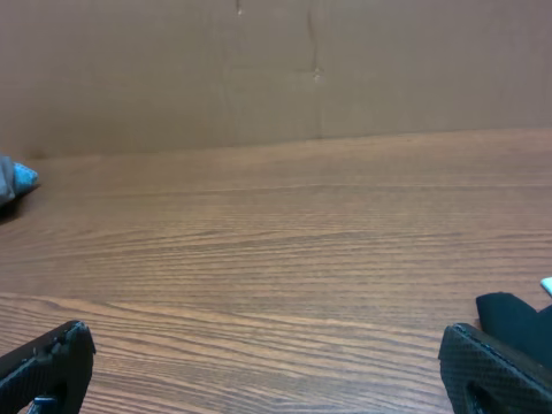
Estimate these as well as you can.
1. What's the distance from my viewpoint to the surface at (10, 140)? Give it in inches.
30.6 in.
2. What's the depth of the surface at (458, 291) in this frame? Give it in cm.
31.5 cm.
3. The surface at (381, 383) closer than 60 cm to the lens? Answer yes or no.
Yes.
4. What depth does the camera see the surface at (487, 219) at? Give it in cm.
38.6 cm.
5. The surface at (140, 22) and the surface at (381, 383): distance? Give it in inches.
23.2 in.
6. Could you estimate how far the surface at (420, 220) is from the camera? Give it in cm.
40.2 cm.
